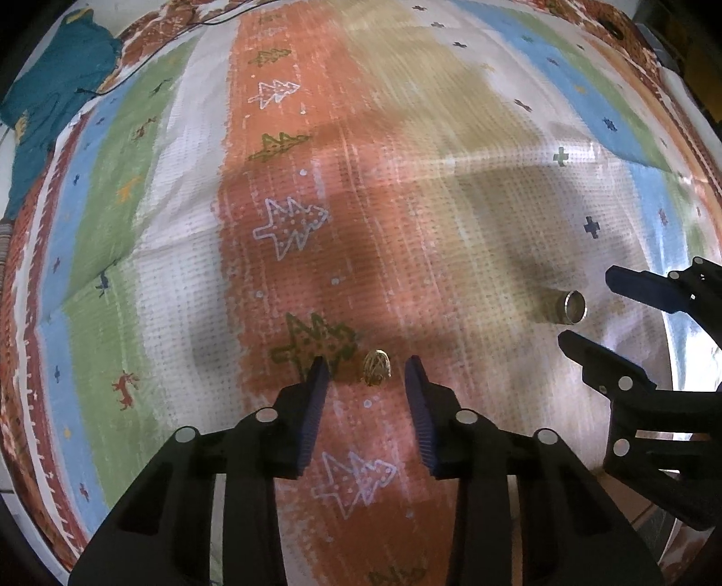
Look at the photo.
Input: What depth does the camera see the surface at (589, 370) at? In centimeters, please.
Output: 9.3 cm
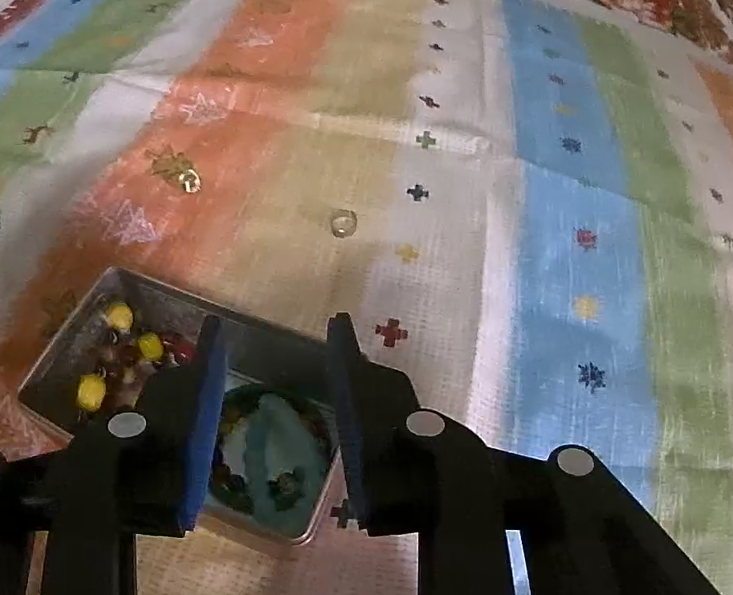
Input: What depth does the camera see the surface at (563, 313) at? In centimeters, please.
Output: 32.7 cm
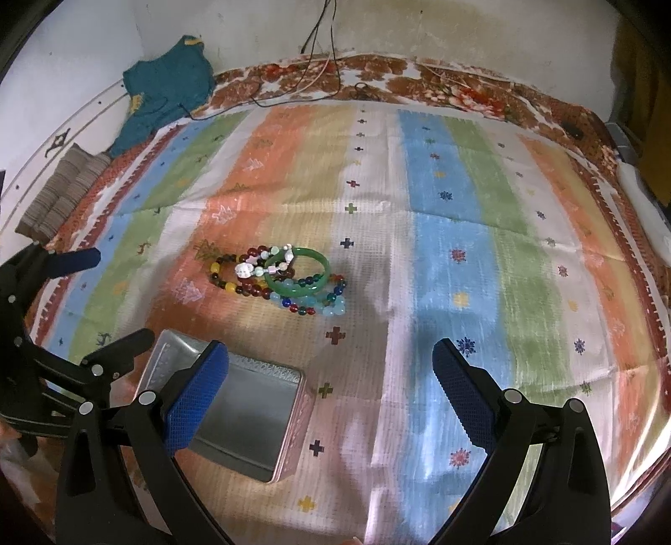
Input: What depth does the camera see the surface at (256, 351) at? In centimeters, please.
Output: 25.3 cm
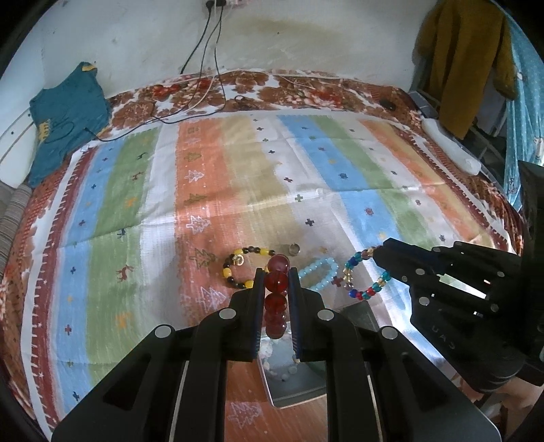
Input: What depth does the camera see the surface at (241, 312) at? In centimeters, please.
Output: 8.0 cm
